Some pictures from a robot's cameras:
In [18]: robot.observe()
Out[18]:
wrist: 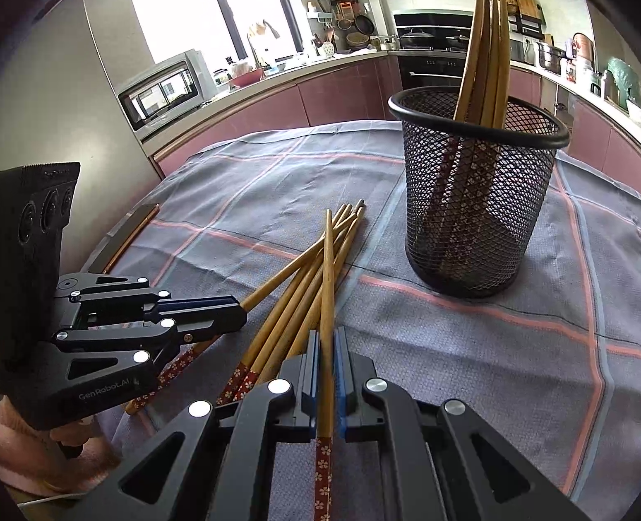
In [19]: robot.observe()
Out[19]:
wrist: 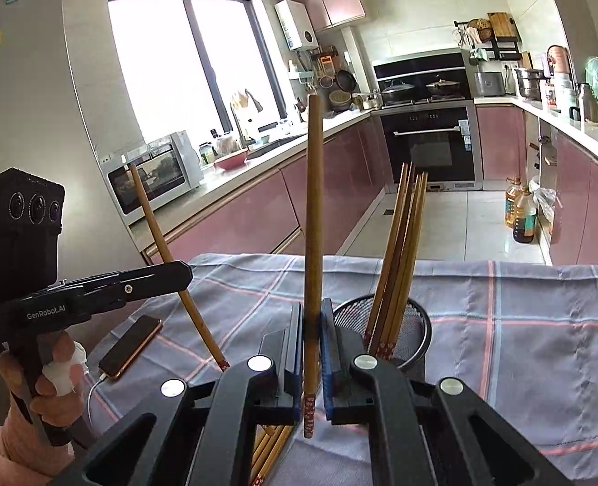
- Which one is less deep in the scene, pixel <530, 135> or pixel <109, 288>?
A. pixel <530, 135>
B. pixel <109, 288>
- B. pixel <109, 288>
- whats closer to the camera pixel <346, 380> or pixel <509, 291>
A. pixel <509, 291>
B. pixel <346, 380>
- B. pixel <346, 380>
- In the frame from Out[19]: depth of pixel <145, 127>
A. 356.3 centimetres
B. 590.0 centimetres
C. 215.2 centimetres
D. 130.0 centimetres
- D. 130.0 centimetres
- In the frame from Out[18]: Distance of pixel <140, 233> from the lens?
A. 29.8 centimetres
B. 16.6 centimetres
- A. 29.8 centimetres
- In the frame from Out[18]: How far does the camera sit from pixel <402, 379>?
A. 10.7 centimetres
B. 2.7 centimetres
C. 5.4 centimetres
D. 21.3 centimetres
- A. 10.7 centimetres
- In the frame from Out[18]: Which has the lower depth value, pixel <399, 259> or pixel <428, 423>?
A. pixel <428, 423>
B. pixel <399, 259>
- A. pixel <428, 423>
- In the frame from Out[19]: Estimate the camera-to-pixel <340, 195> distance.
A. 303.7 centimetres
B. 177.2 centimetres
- B. 177.2 centimetres
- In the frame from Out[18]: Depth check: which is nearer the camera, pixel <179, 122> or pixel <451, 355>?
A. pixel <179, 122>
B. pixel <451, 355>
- B. pixel <451, 355>
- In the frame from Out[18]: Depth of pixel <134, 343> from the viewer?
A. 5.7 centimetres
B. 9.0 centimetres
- B. 9.0 centimetres
